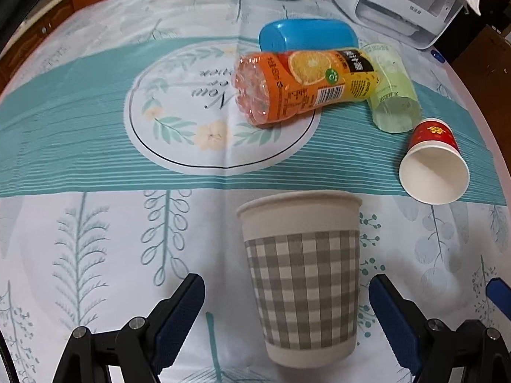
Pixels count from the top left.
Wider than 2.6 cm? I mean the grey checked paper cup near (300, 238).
Yep.

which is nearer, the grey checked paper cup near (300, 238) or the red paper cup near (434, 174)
The grey checked paper cup.

